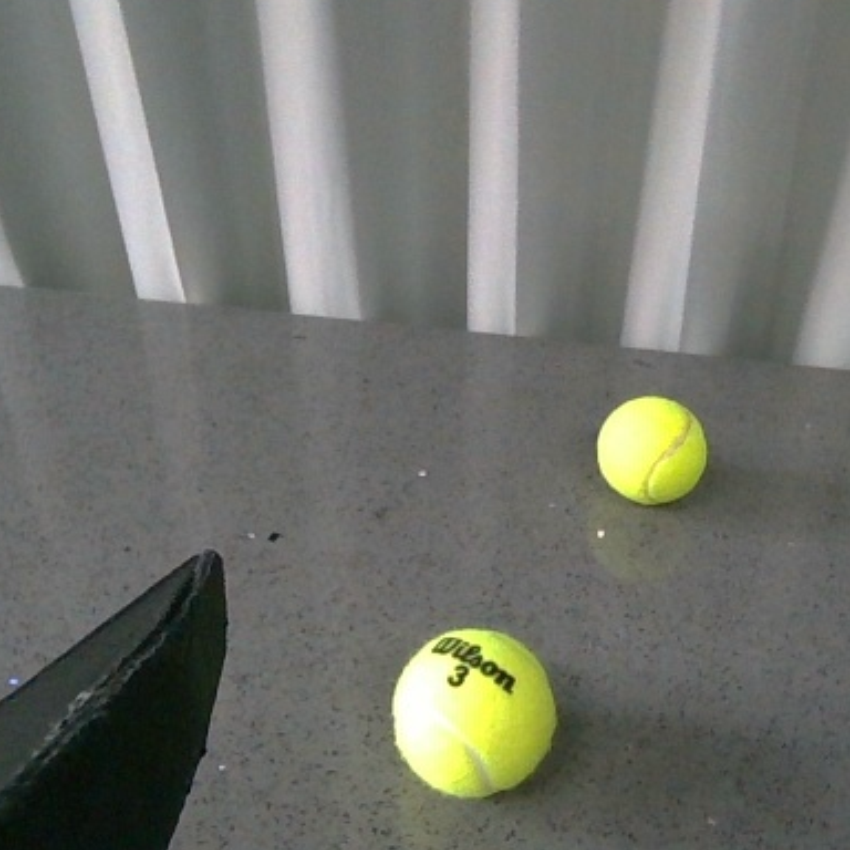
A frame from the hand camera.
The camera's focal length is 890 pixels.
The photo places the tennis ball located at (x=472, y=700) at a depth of 34.5 centimetres.
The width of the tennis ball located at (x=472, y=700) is 6.6 centimetres.
